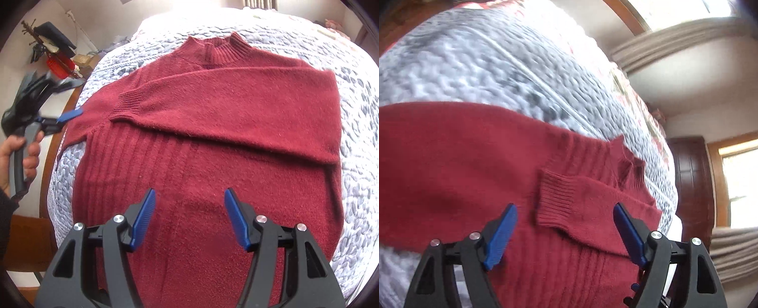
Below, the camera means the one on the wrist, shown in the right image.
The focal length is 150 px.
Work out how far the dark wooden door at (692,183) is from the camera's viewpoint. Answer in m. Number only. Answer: 1.139
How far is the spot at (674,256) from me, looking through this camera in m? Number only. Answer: 0.054
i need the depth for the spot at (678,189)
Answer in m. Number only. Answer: 1.197
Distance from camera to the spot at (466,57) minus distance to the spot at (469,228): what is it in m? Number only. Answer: 0.038
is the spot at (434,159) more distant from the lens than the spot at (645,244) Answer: yes
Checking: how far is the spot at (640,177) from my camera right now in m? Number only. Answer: 0.361
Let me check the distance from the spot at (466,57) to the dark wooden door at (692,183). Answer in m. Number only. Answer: 1.759
